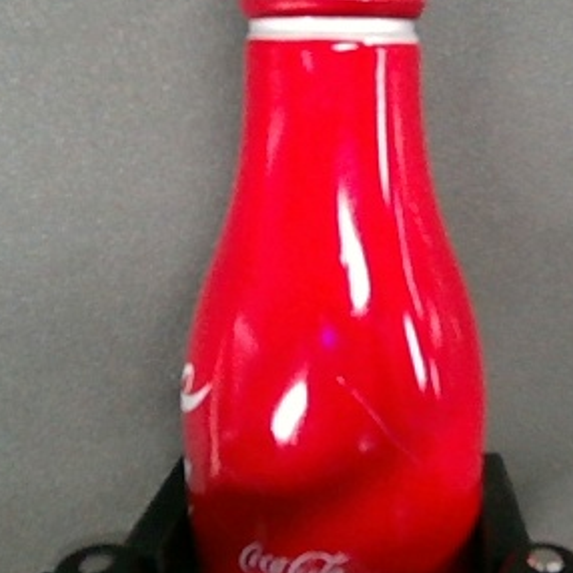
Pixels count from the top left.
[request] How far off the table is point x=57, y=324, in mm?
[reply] 0
